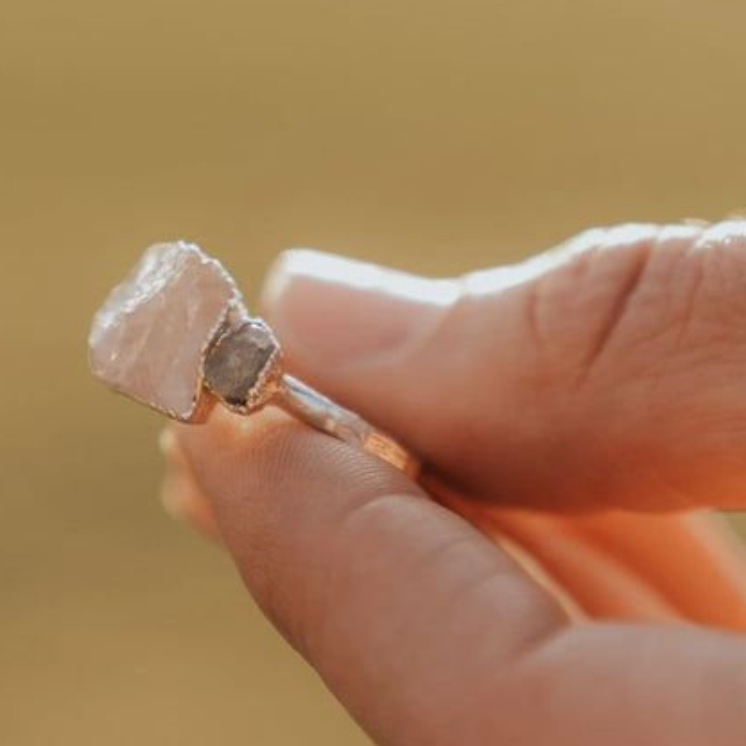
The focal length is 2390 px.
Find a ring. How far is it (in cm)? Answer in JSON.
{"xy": [207, 350], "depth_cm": 18.0}
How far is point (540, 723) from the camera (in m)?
0.156
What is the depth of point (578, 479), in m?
0.185
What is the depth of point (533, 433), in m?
0.185
